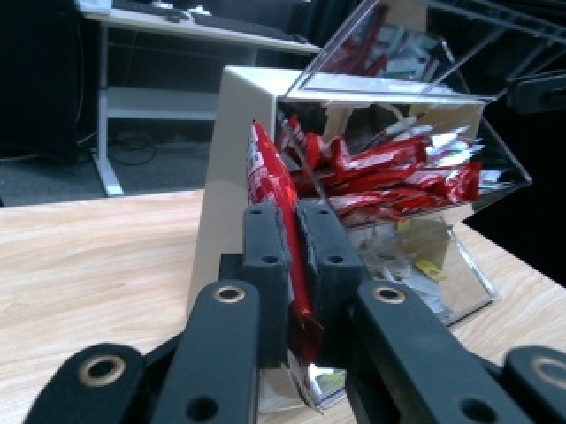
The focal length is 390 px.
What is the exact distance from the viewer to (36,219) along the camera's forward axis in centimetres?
44.8

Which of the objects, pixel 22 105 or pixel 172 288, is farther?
pixel 22 105

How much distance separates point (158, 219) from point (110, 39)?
157.4 centimetres

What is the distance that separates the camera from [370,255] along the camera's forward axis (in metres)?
0.41

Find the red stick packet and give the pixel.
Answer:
[275,189]

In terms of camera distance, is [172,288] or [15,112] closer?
[172,288]

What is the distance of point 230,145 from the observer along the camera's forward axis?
278 millimetres

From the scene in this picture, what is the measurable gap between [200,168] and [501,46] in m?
1.92

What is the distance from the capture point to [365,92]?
0.27 meters

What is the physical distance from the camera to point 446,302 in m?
0.42

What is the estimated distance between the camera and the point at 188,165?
2.11 meters

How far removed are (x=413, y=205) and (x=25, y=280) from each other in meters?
0.37

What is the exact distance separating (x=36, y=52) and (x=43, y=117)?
0.846 feet

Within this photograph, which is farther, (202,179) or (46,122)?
(202,179)

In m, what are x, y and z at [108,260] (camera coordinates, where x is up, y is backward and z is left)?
(-0.056, -0.426, 0.201)

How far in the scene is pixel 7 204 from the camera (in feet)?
4.68

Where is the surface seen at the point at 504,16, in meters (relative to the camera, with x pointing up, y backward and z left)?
(0.121, -0.249, -0.136)

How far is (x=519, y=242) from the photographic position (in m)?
1.14
